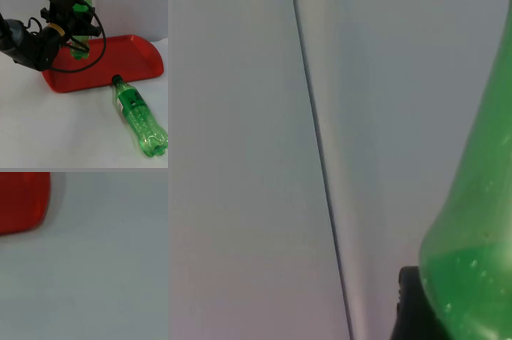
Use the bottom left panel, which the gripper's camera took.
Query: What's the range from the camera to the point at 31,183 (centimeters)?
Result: roughly 64.6 centimeters
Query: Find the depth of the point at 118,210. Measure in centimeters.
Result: roughly 61.2 centimeters
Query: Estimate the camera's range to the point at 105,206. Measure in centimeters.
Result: roughly 61.9 centimeters
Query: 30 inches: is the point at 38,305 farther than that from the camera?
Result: no
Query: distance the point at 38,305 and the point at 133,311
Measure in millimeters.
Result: roughly 106 millimeters
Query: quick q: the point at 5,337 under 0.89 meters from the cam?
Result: yes
